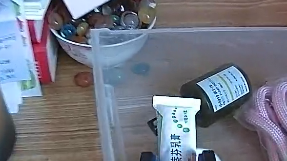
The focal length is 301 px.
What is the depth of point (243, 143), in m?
0.258
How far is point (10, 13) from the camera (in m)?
0.196
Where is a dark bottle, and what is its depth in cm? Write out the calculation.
Position in the image: (220, 90)
Opposite edges: (206, 73), (229, 114)
Size in the image = √((229 - 206)² + (114 - 73)²) = 47 px
Actual size ≈ 3.9 cm
Distance = focal length · actual size / size in the image = 301 · 3.9 / 47 = 25.0 cm
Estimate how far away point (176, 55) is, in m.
0.261
